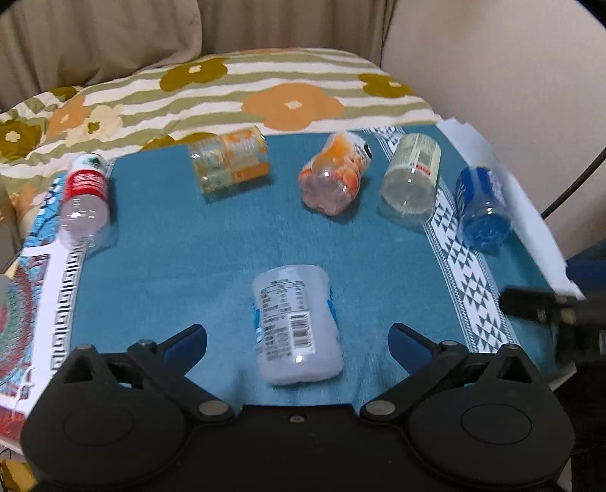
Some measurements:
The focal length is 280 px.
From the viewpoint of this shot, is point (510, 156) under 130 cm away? Yes
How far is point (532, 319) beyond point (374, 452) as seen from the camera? 6.1 cm
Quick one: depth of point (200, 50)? 87.9 cm
